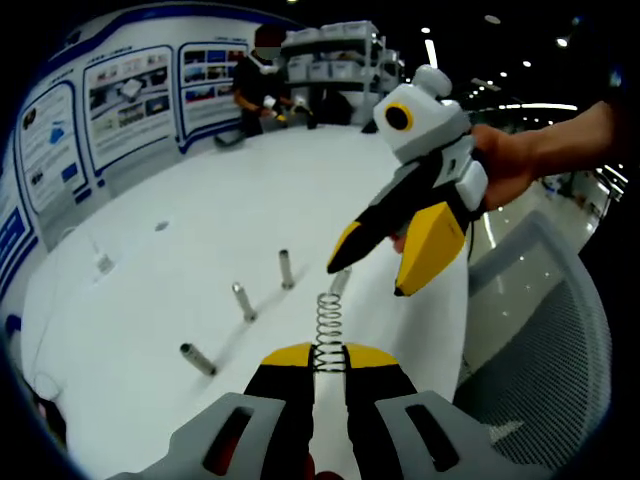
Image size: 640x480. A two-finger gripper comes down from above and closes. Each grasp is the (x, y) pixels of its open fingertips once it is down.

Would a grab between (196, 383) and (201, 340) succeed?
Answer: Yes

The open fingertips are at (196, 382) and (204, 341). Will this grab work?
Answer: Yes

